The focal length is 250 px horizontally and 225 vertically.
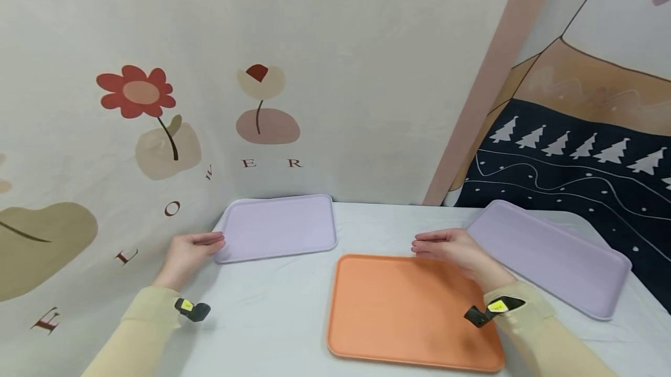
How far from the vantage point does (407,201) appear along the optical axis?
28.37 inches

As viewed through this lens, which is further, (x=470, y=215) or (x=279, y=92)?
(x=470, y=215)

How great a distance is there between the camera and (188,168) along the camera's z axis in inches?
21.26

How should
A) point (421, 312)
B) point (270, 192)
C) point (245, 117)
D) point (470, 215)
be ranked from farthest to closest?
point (270, 192) → point (470, 215) → point (245, 117) → point (421, 312)

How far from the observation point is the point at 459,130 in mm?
537

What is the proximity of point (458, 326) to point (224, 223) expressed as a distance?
1.964 ft

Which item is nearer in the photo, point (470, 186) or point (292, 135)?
point (292, 135)

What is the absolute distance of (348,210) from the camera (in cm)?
71.5

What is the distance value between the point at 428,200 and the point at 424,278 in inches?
10.34

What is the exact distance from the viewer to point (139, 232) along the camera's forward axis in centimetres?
45.1

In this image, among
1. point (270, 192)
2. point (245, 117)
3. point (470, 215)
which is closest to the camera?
point (245, 117)

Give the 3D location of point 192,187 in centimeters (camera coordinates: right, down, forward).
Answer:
(-34.6, 0.0, 55.9)

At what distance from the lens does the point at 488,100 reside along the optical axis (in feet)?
1.565

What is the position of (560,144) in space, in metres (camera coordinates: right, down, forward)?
(0.480, -0.108, 0.549)

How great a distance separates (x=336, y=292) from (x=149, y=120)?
501mm

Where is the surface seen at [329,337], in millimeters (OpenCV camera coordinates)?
(-28, 299, 443)

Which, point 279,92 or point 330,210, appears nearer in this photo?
point 279,92

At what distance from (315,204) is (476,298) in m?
0.461

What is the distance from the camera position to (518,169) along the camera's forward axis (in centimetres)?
62.5

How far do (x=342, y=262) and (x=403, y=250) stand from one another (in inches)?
5.93

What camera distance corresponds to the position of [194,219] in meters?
0.573

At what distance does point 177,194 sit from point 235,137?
19.2 centimetres

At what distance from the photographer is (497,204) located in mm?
681
